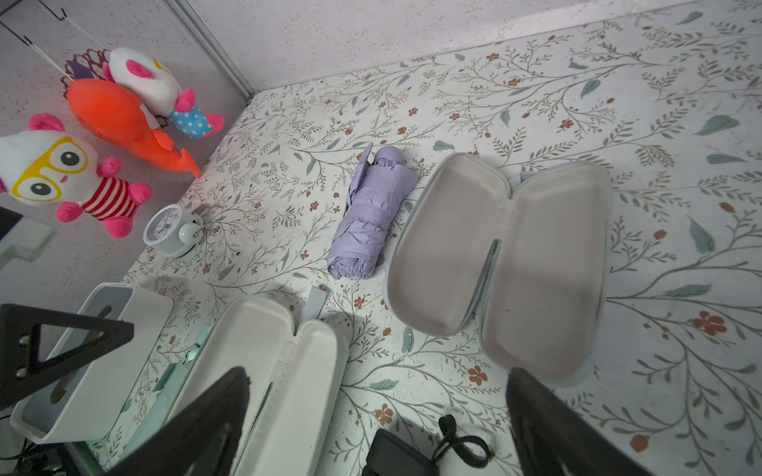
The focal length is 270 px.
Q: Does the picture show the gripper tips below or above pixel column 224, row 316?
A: below
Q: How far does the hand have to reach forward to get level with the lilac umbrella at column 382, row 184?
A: 0.247 metres
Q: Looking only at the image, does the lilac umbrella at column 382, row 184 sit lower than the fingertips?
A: no
